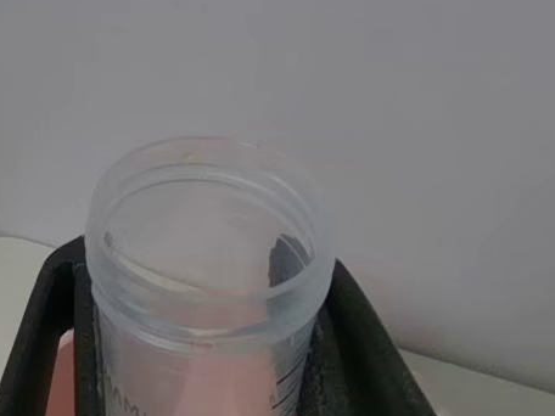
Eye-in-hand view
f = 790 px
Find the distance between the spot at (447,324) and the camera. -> about 37.9 cm
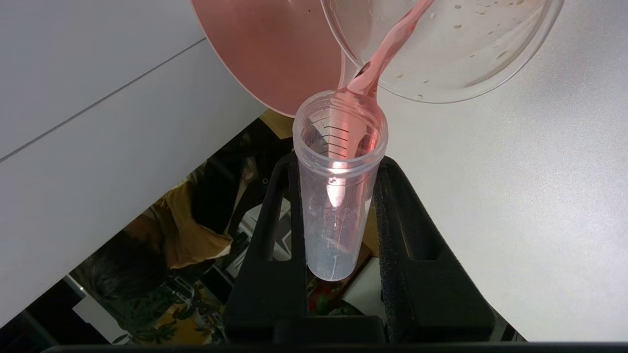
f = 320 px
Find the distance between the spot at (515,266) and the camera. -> about 31.7 cm
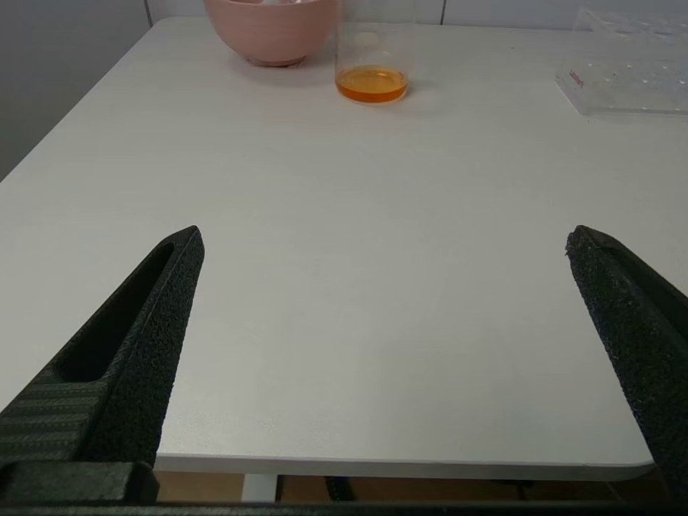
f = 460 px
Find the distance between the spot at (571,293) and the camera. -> about 28.2 cm
